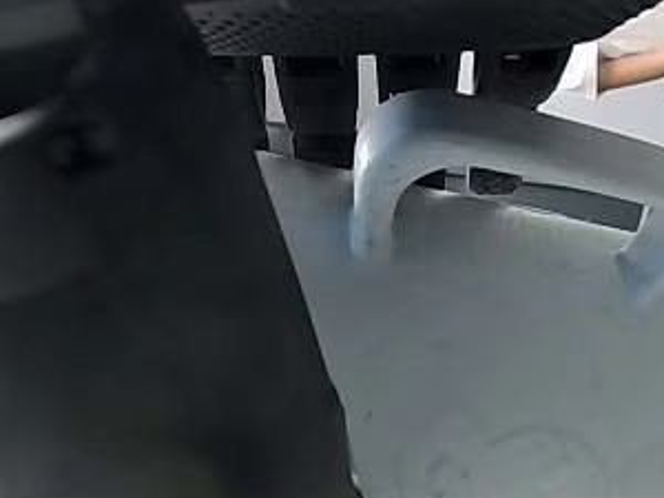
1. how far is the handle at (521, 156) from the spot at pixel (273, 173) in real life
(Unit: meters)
0.035
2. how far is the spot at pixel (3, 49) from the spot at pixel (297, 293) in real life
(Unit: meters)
0.031
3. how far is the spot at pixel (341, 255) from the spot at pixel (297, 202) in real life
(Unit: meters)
0.010
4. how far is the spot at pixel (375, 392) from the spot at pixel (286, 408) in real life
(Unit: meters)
0.027
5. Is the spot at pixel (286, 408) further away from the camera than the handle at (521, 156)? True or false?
False
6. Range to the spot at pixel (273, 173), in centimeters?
9.7
